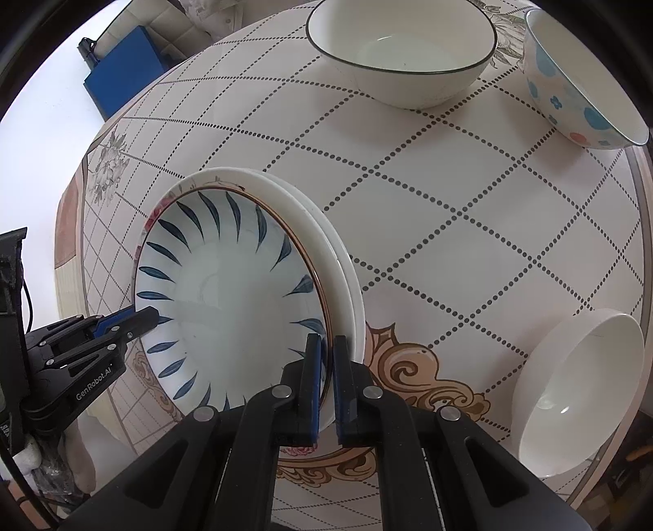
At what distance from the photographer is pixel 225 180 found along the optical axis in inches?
5.29

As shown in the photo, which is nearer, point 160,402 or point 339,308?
point 339,308

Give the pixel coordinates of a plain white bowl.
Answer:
(580,404)

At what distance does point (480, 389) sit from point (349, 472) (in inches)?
5.37

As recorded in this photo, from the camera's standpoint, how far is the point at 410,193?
14.6cm

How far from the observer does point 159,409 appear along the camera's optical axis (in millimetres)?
262

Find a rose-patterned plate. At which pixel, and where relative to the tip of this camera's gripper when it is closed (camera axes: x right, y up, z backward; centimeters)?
[339,266], offset (0.6, 4.2, 1.3)

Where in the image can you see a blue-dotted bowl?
(580, 86)

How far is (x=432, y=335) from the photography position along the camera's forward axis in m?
0.150

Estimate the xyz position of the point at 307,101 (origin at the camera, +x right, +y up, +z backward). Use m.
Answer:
(-0.013, 0.136, -0.160)

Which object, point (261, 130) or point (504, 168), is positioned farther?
point (261, 130)

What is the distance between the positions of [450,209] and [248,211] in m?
0.123

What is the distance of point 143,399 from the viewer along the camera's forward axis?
0.276m

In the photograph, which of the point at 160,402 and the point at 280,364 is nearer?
the point at 280,364

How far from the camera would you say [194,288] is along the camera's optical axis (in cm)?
17.6

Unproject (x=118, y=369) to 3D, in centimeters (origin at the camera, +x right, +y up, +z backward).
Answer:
(-12.6, -5.6, -10.8)

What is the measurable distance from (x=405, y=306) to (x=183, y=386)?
0.190m

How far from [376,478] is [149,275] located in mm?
265

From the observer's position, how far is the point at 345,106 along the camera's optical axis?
15.2cm

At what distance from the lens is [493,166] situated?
12.6 cm
